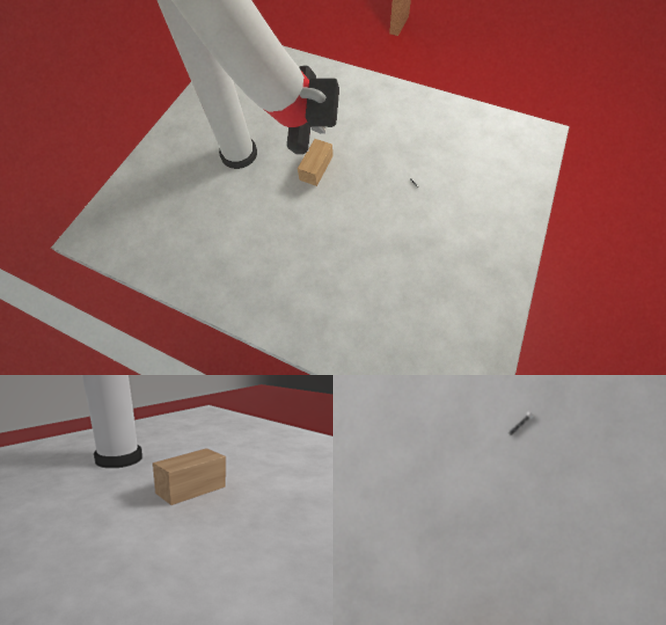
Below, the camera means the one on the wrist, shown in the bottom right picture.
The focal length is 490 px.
true distance the bolt at pixel [522, 422] to the point at [354, 598] (inches): 9
depth of the bolt at pixel [522, 422] (inches): 18
nearer of the point at [410, 458] and the point at [618, 511]: point at [618, 511]
the point at [354, 598] vs the point at [583, 615] farther: point at [354, 598]
